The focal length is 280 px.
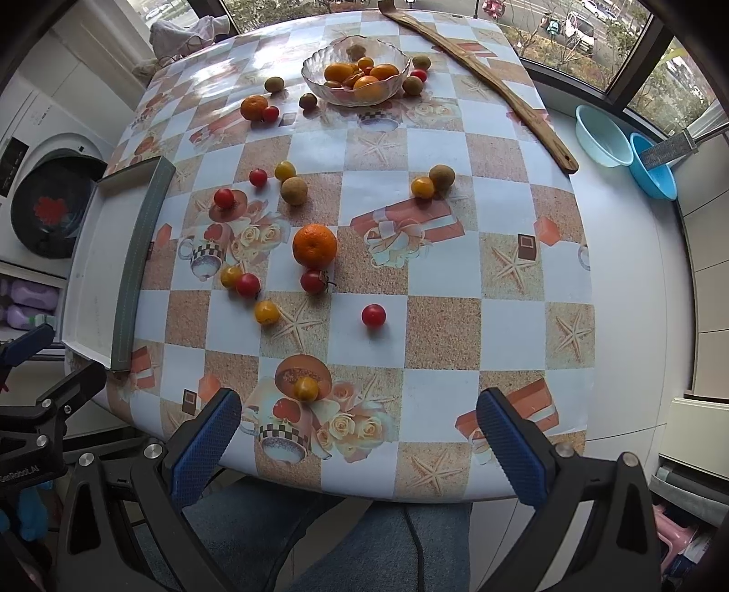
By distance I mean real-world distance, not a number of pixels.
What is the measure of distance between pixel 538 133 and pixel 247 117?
361mm

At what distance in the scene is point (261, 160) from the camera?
279 millimetres

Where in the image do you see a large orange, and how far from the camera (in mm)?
[315, 246], 224 mm

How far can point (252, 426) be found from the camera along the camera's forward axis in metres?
0.24

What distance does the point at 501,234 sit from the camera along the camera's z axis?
0.23m

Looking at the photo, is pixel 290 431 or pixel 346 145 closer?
pixel 290 431

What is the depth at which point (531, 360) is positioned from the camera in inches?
8.41

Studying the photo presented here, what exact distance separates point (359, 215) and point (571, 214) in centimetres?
22.9

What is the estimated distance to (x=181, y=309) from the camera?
27.0 cm

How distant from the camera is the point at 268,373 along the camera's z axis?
0.25 m

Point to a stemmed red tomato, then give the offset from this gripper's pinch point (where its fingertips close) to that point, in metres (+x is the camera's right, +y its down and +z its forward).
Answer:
(313, 281), offset (-0.038, -0.062, 0.104)

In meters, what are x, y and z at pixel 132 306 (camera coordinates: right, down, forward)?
(-0.283, -0.006, 0.269)

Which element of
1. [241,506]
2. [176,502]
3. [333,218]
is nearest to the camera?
[176,502]

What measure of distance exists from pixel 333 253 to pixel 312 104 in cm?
21.2

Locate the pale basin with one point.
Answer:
(602, 136)

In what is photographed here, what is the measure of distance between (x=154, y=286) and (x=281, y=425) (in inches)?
9.09

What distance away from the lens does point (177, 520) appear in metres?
0.04

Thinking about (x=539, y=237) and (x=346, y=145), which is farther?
(x=346, y=145)

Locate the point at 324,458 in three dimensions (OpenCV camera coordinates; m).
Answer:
(-0.030, 0.131, 0.224)

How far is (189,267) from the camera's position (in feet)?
0.90
